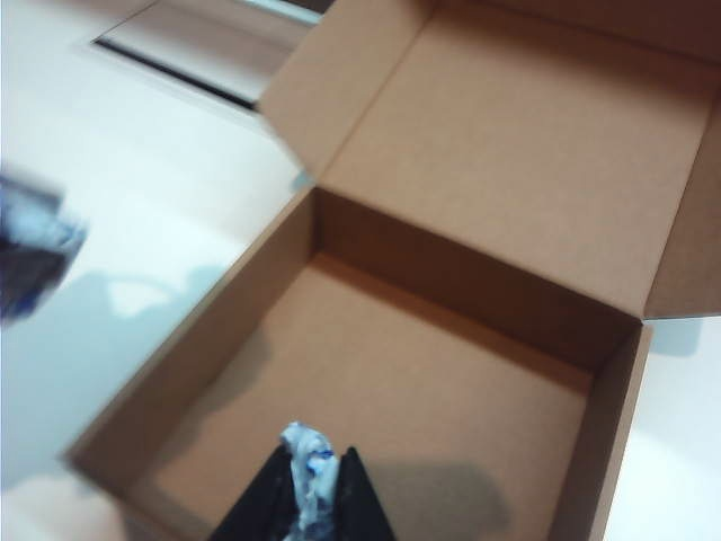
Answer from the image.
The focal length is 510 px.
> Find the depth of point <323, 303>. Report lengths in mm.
330 mm or so.
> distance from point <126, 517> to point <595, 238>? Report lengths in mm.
283 mm or so.
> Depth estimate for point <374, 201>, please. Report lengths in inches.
That's 11.9 in.
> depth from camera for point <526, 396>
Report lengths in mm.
It's roughly 294 mm from the lens.
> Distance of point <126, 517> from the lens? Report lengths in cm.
The camera is 25.7 cm from point <126, 517>.
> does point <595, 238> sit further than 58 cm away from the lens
no
